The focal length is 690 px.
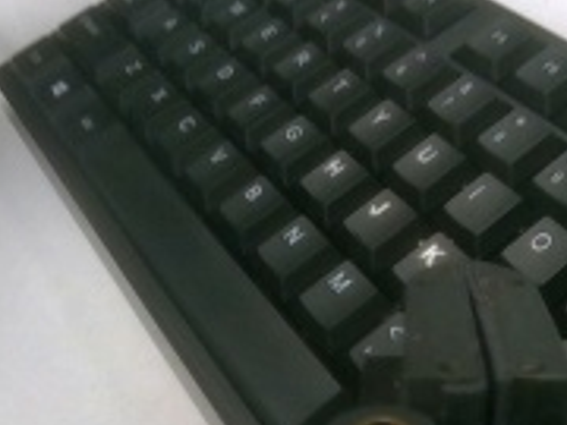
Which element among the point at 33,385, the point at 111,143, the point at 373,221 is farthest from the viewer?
the point at 111,143

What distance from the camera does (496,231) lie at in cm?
14.6

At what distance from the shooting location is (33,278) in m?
0.212

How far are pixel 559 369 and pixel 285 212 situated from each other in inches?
4.15

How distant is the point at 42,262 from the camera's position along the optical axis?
0.215m

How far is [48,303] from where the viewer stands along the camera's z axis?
204 millimetres

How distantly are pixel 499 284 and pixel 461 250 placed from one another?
5.9cm

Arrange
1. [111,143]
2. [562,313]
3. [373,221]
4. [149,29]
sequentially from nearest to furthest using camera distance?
[562,313]
[373,221]
[111,143]
[149,29]

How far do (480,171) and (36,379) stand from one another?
126mm

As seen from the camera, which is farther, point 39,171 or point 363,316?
point 39,171

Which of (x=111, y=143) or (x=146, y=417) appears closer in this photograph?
(x=146, y=417)

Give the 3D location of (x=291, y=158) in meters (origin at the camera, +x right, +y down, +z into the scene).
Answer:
(0.003, -0.013, 0.179)

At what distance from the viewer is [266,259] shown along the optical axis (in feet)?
0.531

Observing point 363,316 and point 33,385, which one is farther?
point 33,385

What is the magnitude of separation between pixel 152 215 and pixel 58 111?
62mm

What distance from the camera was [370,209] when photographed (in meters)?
0.160

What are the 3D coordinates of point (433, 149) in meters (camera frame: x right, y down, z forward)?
(0.037, -0.015, 0.165)

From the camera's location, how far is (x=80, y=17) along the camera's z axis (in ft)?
0.844

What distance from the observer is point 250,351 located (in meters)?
0.150

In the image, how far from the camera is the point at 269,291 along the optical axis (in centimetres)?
16.3

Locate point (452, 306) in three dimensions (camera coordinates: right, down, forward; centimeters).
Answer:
(2.2, 1.2, 8.8)

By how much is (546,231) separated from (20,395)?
138mm

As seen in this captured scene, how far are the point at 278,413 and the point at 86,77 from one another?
0.144 meters
